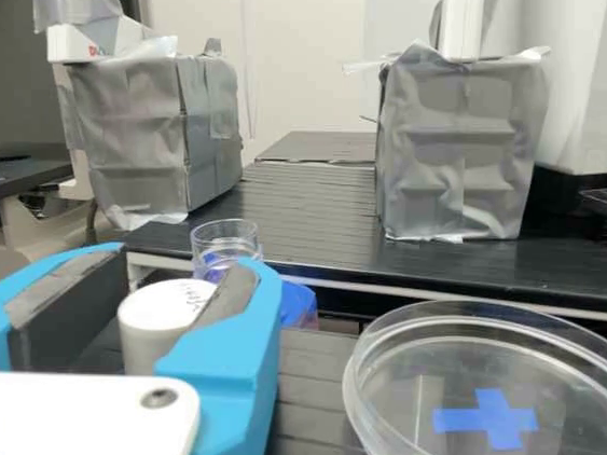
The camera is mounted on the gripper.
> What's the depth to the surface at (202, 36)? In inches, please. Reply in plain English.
It's about 46.3 in away.
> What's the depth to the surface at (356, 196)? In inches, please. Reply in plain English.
It's about 16.0 in away.
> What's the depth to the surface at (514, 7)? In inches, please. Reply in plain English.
It's about 13.1 in away.
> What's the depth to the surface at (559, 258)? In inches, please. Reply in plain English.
It's about 10.9 in away.
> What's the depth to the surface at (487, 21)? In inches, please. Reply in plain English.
It's about 13.9 in away.
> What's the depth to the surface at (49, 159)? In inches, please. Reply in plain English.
It's about 18.0 in away.
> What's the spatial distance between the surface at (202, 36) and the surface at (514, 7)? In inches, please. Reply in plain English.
About 38.8 in.
